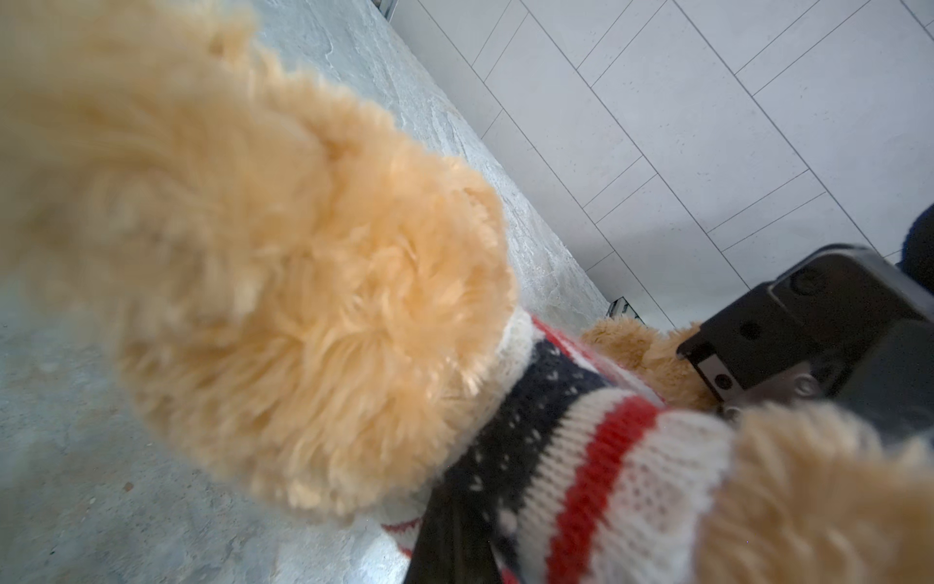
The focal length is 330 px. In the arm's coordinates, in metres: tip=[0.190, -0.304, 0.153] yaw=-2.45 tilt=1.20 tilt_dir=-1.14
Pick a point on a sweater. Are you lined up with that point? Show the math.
Sweater: at (597, 446)
Going straight down, the gripper lands at: (448, 500)
Gap right in the image ≈ 0.003 m
Gap up in the image ≈ 0.002 m
Image right, in the arm's axes = (cos(yaw), sin(yaw)) = (cos(-2.45), sin(-2.45)) = (-0.770, -0.638)
Image up, in the arm's axes = (-sin(yaw), cos(yaw)) = (0.638, -0.770)
Move = gap right × image right + gap up × image up = 0.003 × (-0.770, -0.638) + 0.002 × (0.638, -0.770) = (-0.001, -0.003) m
Goal = tip + move = (0.190, -0.304) + (-0.001, -0.003) = (0.189, -0.307) m
Distance to move = √((-0.001)² + (-0.003)²) = 0.003 m
Lined up (within 0.02 m)? 0.003 < 0.02, so yes
